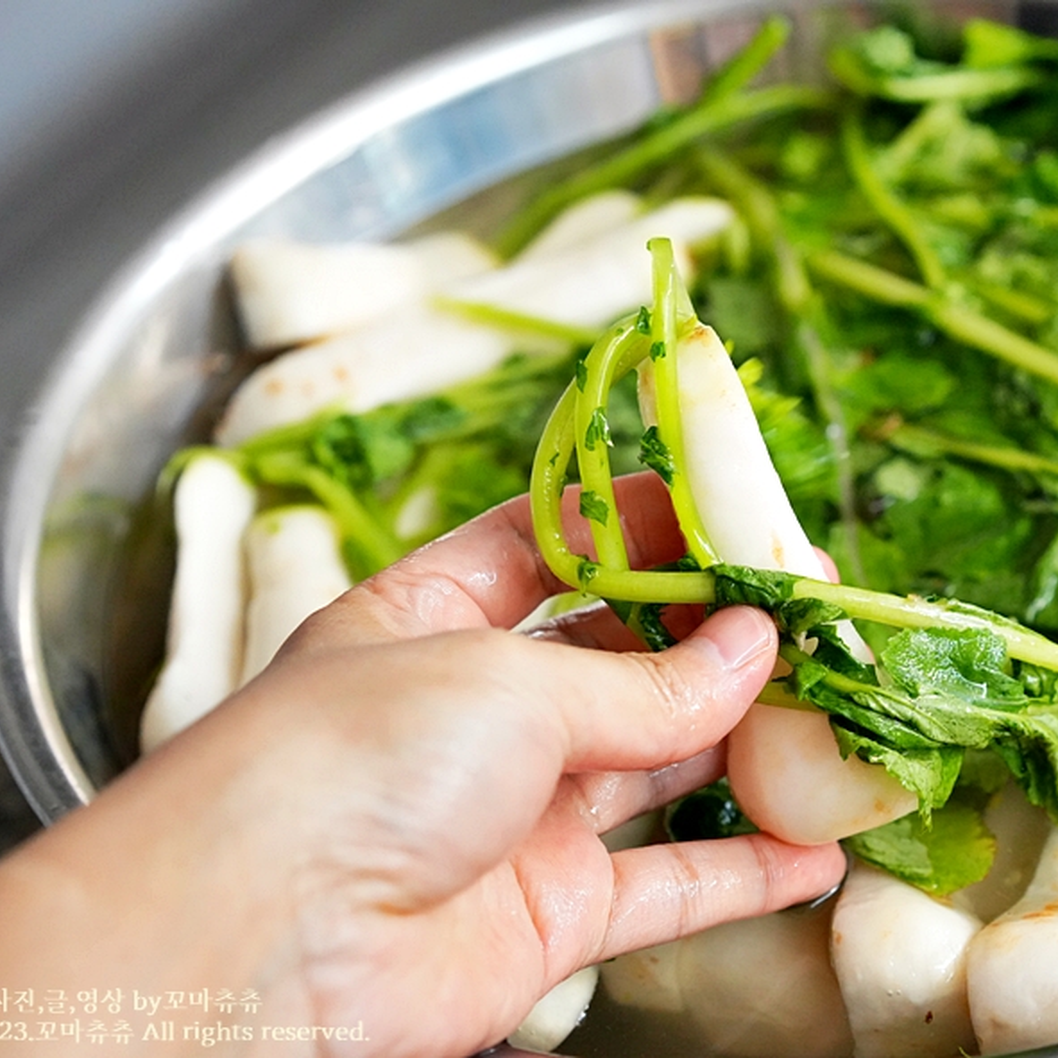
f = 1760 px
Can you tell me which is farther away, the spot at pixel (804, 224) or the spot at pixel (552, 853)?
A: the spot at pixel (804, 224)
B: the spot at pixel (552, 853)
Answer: A
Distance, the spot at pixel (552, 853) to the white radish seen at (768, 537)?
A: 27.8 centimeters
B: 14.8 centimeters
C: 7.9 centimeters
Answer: C
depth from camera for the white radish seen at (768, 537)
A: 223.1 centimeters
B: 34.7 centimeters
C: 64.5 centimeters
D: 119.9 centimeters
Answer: B
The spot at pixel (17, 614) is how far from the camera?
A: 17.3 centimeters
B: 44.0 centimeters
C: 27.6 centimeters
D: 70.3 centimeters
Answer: B
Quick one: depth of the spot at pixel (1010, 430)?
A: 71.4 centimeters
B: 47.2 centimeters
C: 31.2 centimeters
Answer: B
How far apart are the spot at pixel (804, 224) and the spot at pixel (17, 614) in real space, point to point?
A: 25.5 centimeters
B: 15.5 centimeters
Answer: A
